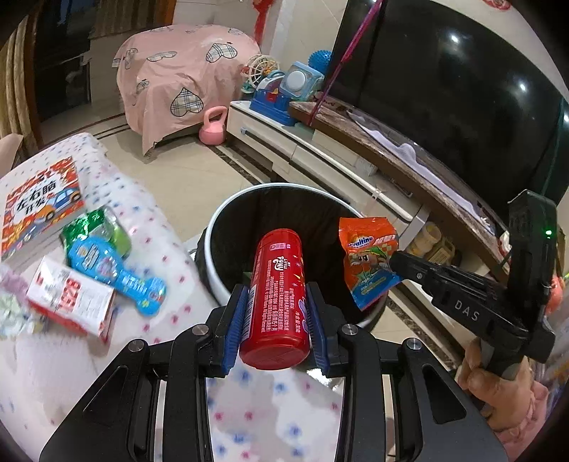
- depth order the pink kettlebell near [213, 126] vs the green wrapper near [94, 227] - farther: the pink kettlebell
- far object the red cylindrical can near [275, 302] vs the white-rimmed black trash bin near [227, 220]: the white-rimmed black trash bin
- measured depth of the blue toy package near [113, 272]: 15.4 centimeters
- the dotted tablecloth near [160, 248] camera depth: 21.0 centimeters
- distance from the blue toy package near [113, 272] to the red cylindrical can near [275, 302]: 15.5 centimeters
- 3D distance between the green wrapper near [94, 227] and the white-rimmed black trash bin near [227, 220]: 15.6 centimeters
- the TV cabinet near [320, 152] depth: 85.6 centimeters
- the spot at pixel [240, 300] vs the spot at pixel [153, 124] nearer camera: the spot at pixel [240, 300]
